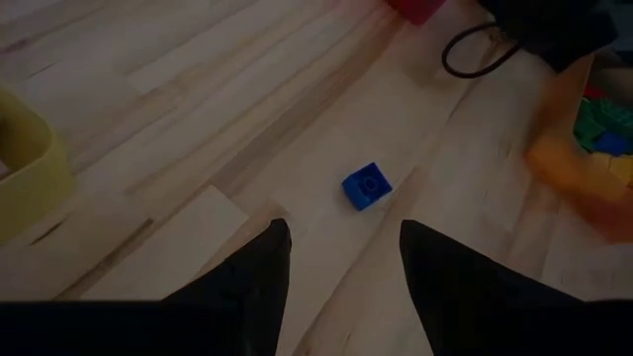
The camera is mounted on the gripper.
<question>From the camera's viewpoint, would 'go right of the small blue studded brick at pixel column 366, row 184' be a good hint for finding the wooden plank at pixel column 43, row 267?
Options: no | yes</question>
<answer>no</answer>
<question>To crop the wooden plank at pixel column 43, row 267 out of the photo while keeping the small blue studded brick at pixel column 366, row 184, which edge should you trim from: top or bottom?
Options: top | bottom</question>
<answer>bottom</answer>
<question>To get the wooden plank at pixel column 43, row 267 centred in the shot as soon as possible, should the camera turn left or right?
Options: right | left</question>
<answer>left</answer>
